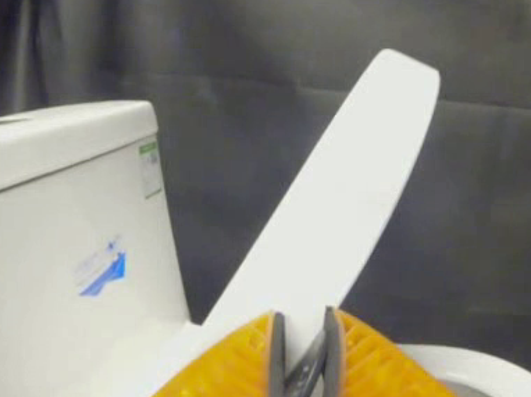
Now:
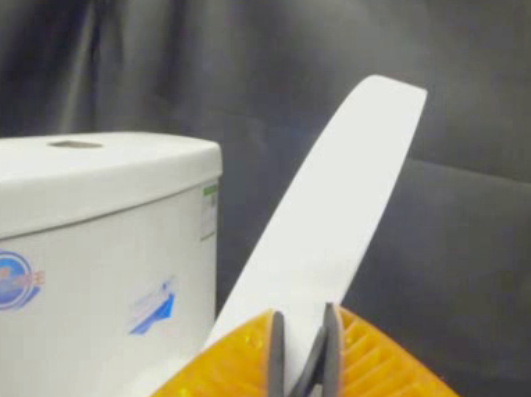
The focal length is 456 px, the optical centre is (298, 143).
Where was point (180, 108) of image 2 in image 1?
[126, 78]
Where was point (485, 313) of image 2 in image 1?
[460, 244]
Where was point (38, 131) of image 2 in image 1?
out of view
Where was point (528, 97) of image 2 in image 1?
[467, 21]
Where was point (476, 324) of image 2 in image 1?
[452, 256]
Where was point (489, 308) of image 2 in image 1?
[463, 239]
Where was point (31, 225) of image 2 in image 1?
out of view
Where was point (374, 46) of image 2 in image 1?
out of view
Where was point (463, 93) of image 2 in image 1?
[402, 23]
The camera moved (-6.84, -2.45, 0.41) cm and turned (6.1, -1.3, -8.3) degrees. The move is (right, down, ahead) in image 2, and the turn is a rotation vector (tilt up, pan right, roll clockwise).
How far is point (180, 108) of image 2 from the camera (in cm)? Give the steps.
Same point in image 1: (126, 78)
Lens distortion: too large to triangulate
Estimated depth: about 92.5 cm
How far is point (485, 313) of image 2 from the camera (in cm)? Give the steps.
Same point in image 1: (460, 244)
Lens distortion: too large to triangulate
Estimated depth: about 69.9 cm
